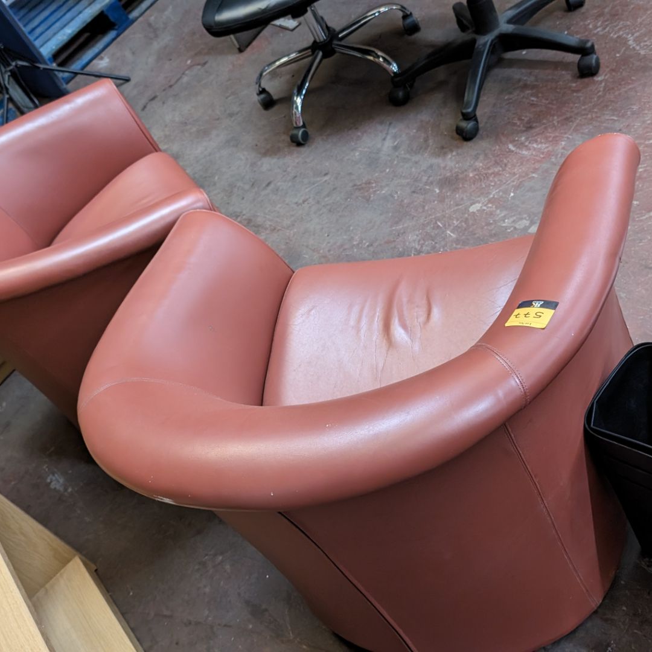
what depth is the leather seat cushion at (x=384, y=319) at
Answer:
Roughly 5.0 feet
